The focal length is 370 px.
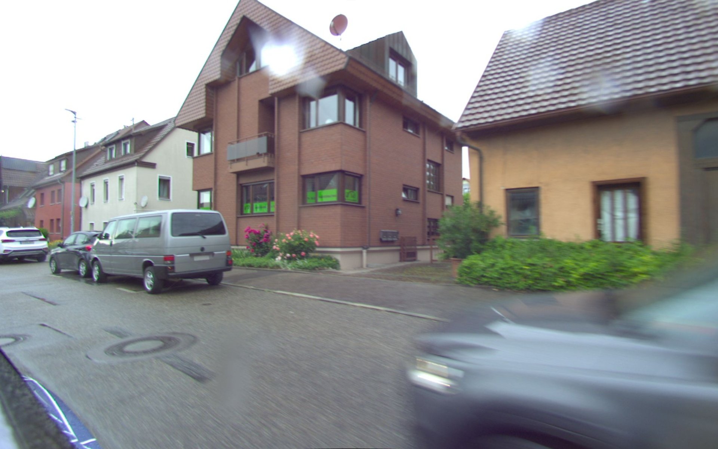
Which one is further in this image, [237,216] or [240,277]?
[237,216]

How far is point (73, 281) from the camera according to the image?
11.4 m

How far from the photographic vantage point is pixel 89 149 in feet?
108

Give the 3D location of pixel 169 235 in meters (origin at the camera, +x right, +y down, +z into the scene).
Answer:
(-4.14, 0.26, 8.38)

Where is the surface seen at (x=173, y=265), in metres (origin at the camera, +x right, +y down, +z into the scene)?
(-4.02, 0.92, 8.34)

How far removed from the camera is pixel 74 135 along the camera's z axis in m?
21.6

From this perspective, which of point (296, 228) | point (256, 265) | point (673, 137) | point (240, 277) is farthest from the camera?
point (296, 228)

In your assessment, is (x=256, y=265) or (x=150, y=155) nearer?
(x=256, y=265)

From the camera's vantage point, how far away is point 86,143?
122 feet

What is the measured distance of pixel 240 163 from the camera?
1539 centimetres

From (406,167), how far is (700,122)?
10.2 metres

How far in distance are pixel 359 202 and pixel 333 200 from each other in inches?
45.1

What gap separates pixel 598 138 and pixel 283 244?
9.52m

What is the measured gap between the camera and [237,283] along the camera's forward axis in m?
10.2

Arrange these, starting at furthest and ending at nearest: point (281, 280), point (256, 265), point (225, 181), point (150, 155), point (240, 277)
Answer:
point (150, 155) > point (225, 181) > point (256, 265) > point (240, 277) > point (281, 280)

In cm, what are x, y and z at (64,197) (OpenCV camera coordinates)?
(-2312, -201, 2991)

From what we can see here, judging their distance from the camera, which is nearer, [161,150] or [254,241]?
[254,241]

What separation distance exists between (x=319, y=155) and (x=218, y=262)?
5798 mm

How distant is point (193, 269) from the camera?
871 cm

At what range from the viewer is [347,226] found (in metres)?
13.0

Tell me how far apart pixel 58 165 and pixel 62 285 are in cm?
2941

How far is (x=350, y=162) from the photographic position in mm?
13284

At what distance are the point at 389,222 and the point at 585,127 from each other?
7.98 metres
